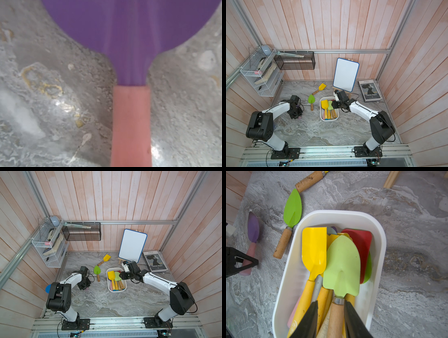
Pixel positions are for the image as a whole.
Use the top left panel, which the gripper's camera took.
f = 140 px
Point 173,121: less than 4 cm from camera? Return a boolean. false
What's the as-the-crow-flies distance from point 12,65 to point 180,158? roughly 11.9 cm
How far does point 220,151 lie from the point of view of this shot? roughly 8.9 cm
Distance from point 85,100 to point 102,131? roughly 2.2 cm
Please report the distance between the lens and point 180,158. roughly 9.1 cm
